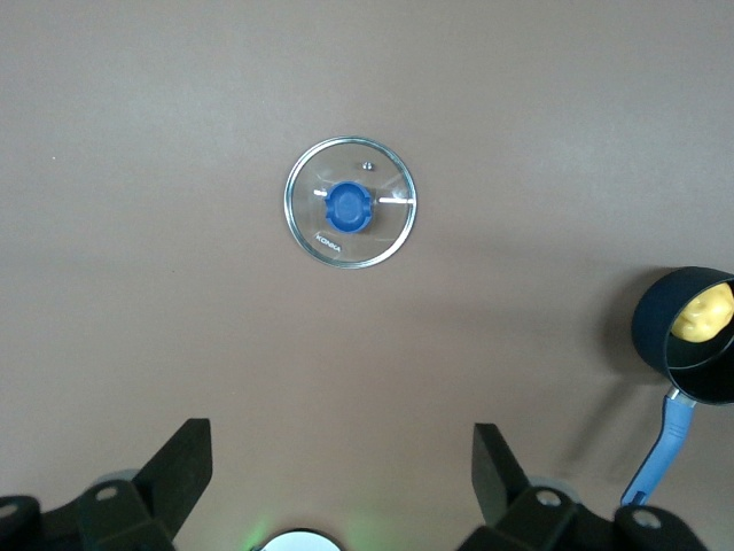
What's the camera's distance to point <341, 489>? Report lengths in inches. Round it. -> Depth: 27 inches.
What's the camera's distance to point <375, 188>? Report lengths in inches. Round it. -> Depth: 23 inches.
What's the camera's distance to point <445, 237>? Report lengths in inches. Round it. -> Depth: 24 inches.
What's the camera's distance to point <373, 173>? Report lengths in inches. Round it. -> Depth: 23 inches.
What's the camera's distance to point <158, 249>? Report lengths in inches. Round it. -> Depth: 24 inches.
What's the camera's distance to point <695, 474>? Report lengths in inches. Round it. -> Depth: 27 inches.
